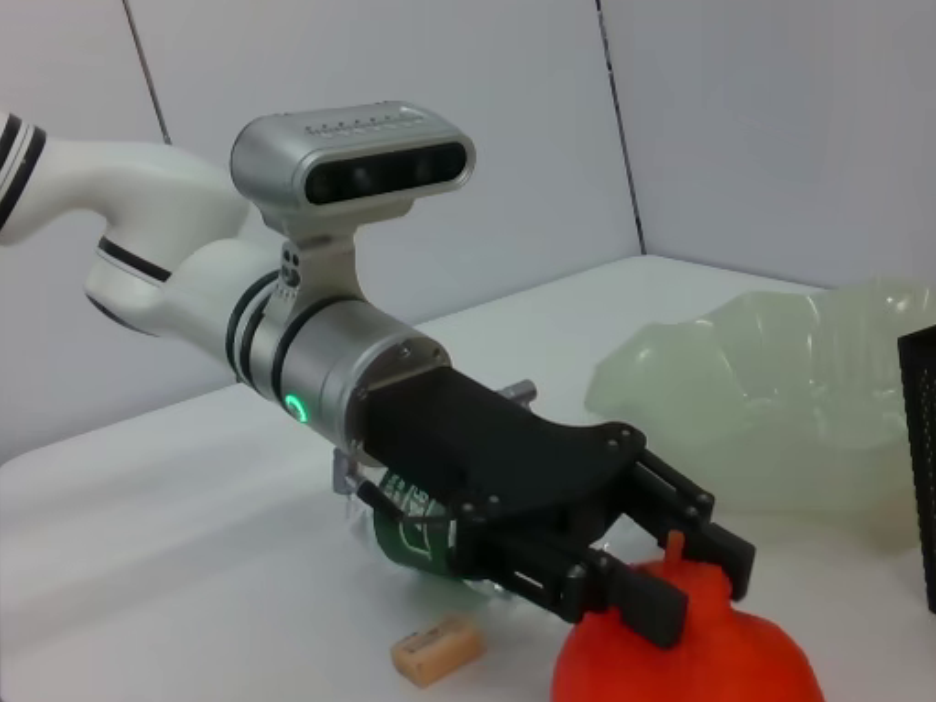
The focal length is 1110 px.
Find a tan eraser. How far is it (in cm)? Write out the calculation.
Location: (431, 653)
Edges: (399, 671), (476, 628)
Size in the image = √((476 − 399)² + (671 − 628)²) = 88 px
Physical size ≈ 3.5 cm
Depth = focal length × physical size / size in the image = 1110 × 3.5 / 88 = 44.1 cm
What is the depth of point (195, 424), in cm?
84.6
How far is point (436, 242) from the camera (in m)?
0.998
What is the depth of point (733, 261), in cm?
94.1
